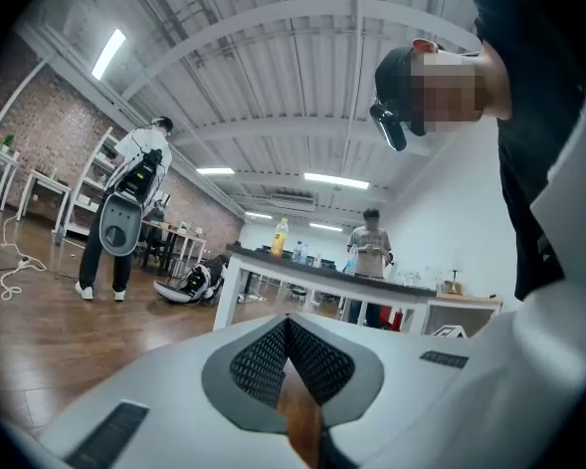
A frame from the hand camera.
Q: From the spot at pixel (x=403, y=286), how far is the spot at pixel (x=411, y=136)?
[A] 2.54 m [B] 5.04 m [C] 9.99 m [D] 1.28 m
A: [A]
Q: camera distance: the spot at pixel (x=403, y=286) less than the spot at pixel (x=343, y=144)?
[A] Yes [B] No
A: [A]
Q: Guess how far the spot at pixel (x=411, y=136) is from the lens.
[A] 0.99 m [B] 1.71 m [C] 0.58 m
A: [B]
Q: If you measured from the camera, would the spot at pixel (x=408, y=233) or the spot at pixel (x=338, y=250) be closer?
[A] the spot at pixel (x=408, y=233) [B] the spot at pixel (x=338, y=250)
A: [A]
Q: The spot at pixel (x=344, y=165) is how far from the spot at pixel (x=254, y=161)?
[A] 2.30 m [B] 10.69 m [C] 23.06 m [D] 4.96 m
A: [A]
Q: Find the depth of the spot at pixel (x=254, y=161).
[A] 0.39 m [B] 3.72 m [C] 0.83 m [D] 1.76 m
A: [B]
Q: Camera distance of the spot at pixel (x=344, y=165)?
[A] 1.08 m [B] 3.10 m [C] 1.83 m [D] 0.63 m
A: [B]
